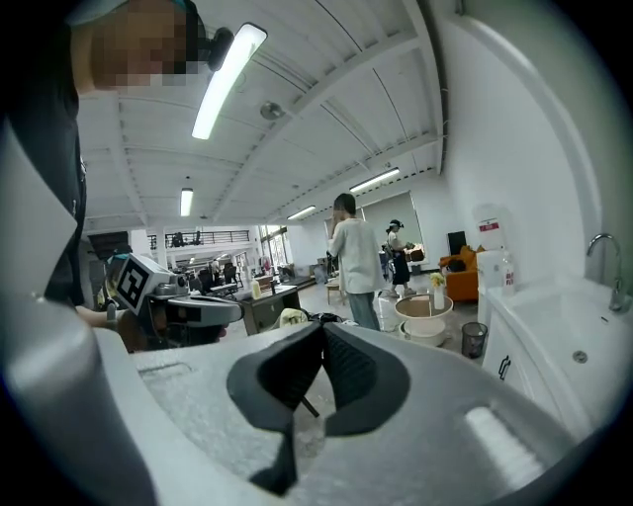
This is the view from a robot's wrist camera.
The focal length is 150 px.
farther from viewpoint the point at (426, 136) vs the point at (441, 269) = point at (441, 269)
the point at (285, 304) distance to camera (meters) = 2.33
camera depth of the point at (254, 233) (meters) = 5.18
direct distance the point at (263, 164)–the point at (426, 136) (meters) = 3.14
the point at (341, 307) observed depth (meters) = 3.15
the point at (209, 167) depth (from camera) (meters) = 2.08
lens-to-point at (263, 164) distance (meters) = 2.48
